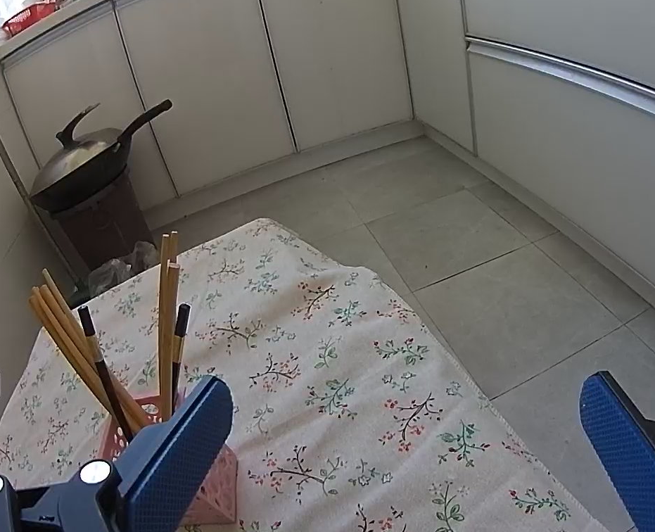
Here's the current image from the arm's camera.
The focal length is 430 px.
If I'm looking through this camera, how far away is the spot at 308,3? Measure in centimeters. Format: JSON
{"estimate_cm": 108.2}
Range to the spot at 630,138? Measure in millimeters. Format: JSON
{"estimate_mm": 522}
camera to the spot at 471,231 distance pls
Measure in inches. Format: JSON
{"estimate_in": 37.9}
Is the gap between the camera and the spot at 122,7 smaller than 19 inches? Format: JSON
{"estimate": false}
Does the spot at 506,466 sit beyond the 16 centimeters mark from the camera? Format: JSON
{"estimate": true}
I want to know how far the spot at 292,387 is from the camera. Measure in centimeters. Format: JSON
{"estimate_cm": 41.3}
